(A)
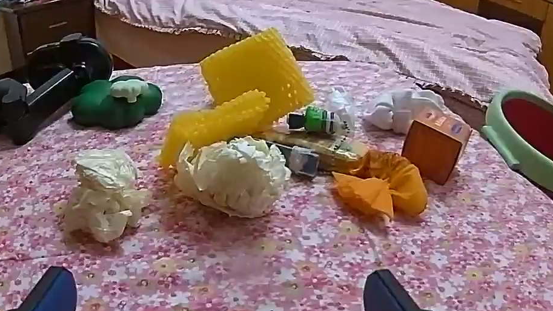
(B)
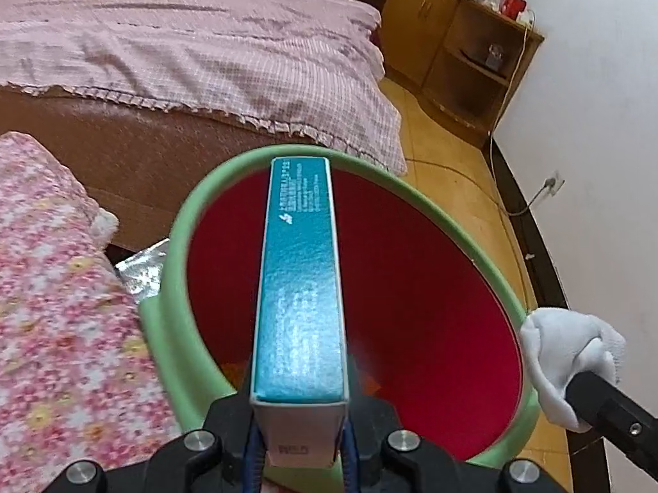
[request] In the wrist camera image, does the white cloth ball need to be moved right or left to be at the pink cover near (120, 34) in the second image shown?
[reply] left
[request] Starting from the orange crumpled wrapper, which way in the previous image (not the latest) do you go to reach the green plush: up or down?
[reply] up
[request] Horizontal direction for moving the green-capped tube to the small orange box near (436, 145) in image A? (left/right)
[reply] right
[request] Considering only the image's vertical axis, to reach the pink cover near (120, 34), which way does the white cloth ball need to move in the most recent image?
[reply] up
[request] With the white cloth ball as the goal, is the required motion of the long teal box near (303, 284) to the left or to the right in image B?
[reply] right
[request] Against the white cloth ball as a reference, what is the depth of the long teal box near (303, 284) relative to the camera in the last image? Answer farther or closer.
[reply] closer
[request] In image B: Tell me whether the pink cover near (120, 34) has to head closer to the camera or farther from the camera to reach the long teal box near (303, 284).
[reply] closer
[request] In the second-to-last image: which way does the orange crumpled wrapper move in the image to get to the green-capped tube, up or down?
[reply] up
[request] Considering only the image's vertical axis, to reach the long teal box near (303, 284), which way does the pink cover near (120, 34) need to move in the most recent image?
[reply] down
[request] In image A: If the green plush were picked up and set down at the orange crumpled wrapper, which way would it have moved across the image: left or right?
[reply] right
